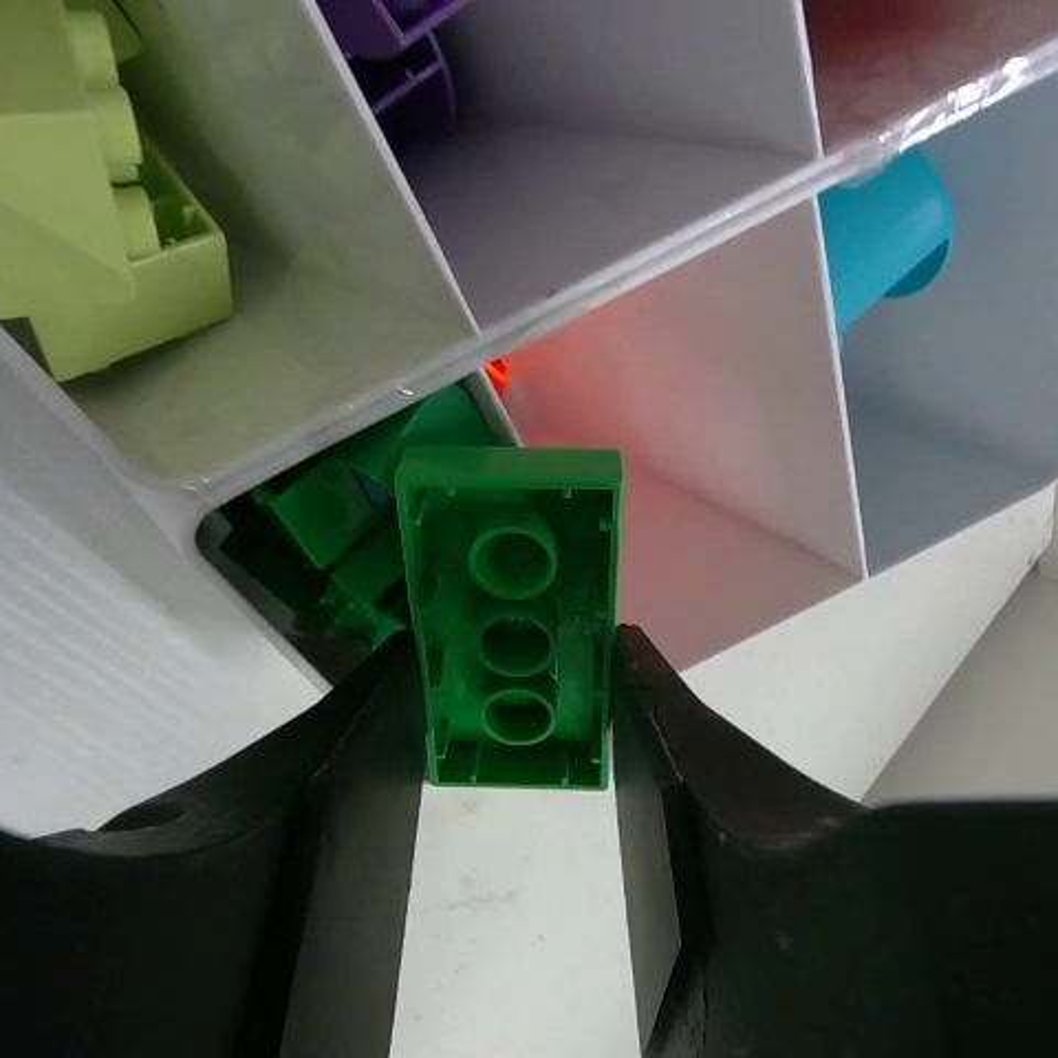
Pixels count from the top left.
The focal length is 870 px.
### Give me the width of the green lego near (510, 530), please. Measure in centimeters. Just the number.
3.0

